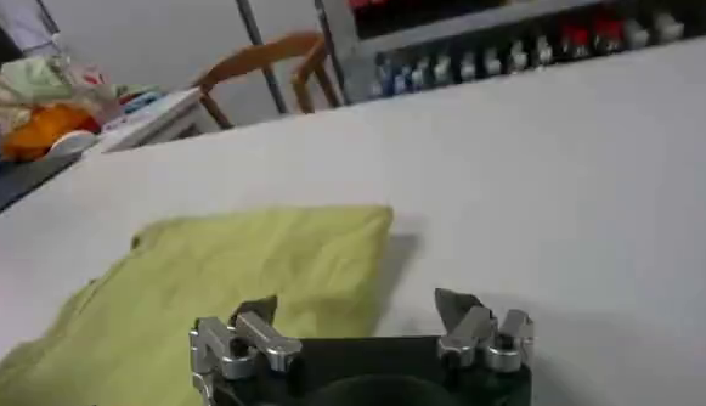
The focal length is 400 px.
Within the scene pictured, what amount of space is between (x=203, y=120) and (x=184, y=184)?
26.96 inches

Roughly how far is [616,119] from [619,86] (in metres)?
0.075

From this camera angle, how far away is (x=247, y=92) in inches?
83.75

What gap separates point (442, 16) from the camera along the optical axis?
1165mm

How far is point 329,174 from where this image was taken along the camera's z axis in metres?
0.436

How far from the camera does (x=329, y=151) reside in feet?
1.591

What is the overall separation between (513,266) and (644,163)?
0.467 ft

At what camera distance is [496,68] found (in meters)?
1.193

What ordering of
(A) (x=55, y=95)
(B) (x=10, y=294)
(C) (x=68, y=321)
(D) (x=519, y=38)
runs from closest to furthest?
(C) (x=68, y=321) → (B) (x=10, y=294) → (A) (x=55, y=95) → (D) (x=519, y=38)

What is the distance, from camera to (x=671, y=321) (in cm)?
19.5

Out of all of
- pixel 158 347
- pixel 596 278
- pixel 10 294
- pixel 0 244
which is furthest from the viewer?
pixel 0 244

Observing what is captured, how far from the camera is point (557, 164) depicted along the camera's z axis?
0.331 m

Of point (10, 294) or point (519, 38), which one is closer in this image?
point (10, 294)

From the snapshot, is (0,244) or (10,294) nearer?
(10,294)

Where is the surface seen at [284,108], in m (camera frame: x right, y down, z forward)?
(-0.357, -0.490, 2.119)

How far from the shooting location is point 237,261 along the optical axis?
342 mm

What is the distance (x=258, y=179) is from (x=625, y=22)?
3.797ft

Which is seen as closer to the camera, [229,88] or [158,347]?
[158,347]

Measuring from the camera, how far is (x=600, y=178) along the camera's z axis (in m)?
0.301

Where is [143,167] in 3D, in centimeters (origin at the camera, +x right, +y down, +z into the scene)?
(-34.6, -5.9, 66.1)

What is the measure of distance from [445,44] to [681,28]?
2.062 feet

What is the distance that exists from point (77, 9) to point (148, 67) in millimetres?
457

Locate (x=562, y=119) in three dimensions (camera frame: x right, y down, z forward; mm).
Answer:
(200, -79, 388)
